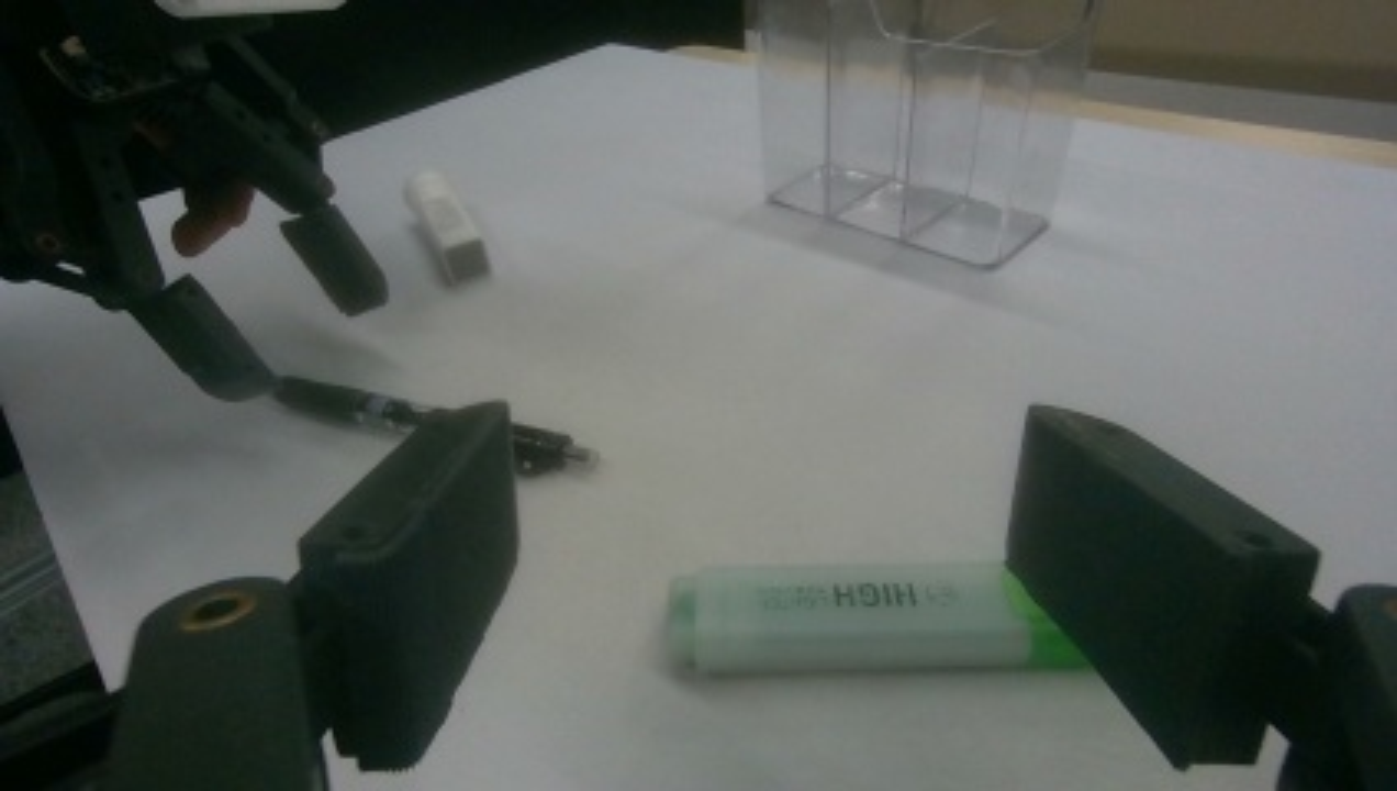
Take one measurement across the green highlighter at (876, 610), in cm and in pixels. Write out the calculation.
Real span ≈ 2.3 cm
Edges: (876, 569), (878, 671)
Apparent span = √((878 - 876)² + (671 - 569)²) = 102 px
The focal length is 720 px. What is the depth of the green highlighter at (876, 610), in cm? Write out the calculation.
Distance from the camera = focal length × real span / apparent span = 720 × 2.3 / 102 = 16.2 cm
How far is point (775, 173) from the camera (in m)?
0.35
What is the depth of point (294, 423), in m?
0.26
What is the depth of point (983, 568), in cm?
17.0
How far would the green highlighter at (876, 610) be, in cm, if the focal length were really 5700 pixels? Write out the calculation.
Distance from the camera = focal length × real span / apparent span = 5700 × 2.3 / 102 = 128.5 cm
